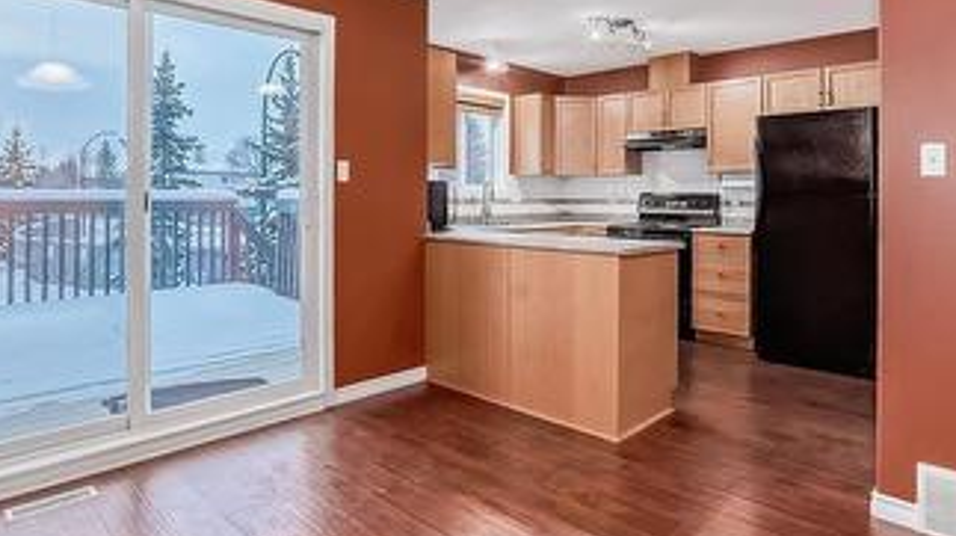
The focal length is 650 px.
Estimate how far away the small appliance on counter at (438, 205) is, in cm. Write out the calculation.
Endpoints: (438, 179), (437, 232)
True size ≈ 36.9 cm
Size in the image = √((438 - 437)² + (232 - 179)²) = 53 px
Distance from the camera = focal length · true size / size in the image = 650 · 36.9 / 53 = 452.5 cm
